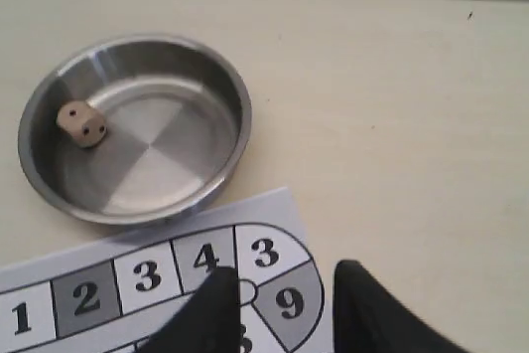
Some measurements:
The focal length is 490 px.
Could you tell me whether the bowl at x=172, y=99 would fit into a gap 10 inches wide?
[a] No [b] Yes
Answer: b
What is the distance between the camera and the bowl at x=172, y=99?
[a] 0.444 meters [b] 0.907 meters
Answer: a
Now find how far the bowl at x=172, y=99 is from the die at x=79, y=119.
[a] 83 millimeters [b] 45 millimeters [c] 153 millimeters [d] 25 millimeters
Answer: a
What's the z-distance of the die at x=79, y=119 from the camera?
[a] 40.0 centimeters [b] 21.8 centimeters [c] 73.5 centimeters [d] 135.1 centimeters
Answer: a
